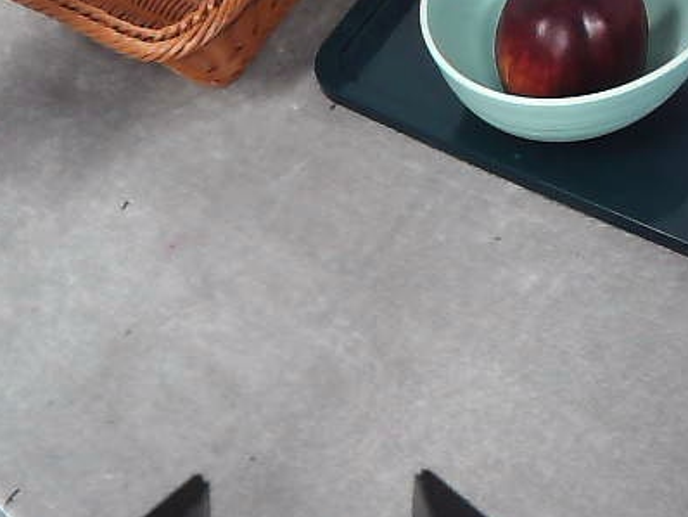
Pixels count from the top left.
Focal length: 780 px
Find the distance between the plum located at (571, 30) and the camera.

It's roughly 322 millimetres from the lens.

how far away is the bowl located at (552, 109) from the camera in this shot

I'd say 305 millimetres.

Distance from camera: which is greater, pixel (261, 135) or pixel (624, 146)?

pixel (261, 135)

Depth estimate for pixel (350, 369), please.

Approximately 335 millimetres.

Work out which of pixel (218, 185) and pixel (685, 132) is closer to the camera.

Pixel (685, 132) is in front.

